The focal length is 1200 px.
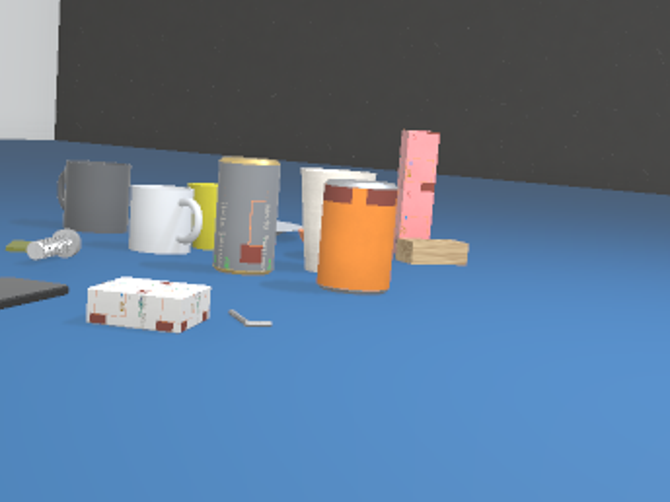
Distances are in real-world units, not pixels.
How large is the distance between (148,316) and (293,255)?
23.09 inches

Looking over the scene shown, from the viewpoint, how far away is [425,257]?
1.507 meters

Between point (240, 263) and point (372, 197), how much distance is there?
0.572 ft

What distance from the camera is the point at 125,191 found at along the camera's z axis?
1.597 m

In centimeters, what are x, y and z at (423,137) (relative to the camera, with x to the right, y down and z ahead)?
(11.1, -14.3, 153.9)

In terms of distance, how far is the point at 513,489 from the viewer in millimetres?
579

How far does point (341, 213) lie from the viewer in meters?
1.188

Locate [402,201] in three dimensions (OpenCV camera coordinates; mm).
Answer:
(85, -63, 1554)

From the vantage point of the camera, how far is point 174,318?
0.908 m

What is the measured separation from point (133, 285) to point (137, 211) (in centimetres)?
46.7

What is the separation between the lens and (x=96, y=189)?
1.569 m

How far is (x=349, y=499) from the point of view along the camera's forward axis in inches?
21.29

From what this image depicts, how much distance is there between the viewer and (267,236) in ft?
4.196
